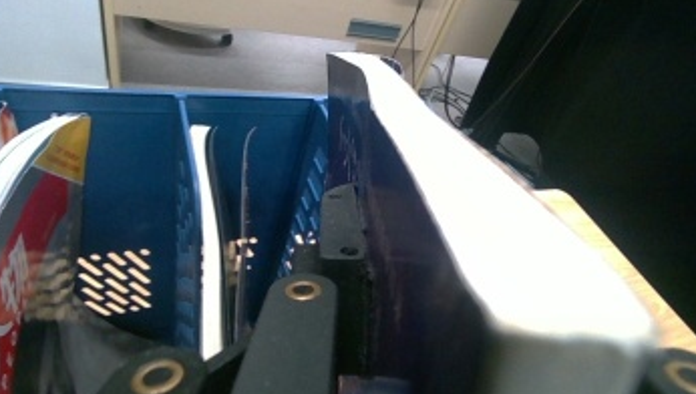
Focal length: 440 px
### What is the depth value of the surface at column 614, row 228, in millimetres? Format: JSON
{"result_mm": 1566}

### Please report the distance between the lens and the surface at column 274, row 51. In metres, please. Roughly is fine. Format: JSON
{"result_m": 2.09}

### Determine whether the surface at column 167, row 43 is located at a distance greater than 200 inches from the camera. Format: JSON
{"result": false}

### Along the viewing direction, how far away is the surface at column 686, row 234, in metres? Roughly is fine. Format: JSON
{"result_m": 1.35}

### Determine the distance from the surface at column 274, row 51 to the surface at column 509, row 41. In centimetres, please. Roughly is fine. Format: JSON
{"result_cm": 108}

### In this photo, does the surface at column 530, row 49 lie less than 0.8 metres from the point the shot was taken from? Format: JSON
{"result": false}

